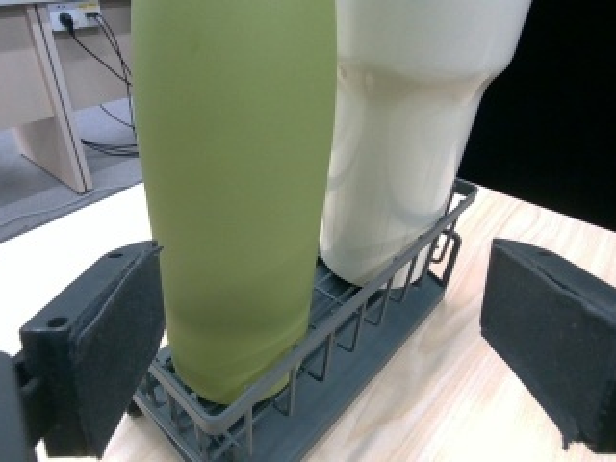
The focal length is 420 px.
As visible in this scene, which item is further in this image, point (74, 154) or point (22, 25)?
point (74, 154)

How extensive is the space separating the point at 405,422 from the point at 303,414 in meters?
0.066

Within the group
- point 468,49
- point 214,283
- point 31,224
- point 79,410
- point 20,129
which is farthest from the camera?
point 20,129

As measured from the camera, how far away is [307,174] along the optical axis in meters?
0.139

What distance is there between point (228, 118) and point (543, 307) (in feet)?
0.291

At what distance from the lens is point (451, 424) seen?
25.8 cm

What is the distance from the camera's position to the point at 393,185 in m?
0.232

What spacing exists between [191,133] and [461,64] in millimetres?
129

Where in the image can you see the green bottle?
(233, 193)

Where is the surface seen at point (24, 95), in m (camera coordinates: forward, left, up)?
(1.354, 0.953, 0.456)

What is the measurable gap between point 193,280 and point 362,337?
0.164 meters

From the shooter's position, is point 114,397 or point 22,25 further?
point 22,25

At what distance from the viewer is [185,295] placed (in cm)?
15.7

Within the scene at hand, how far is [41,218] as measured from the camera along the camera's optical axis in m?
1.502

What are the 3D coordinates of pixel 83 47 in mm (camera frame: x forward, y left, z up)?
(1426, 788, 646)

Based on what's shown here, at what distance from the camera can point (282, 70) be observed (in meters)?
0.115

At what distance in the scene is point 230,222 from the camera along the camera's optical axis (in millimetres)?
135

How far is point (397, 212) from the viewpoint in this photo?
0.793 feet
